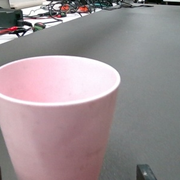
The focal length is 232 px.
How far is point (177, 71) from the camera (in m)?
0.39
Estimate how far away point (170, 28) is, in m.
0.77
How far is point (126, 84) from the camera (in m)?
0.34
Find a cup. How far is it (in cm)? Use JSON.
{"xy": [55, 127], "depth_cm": 11.2}
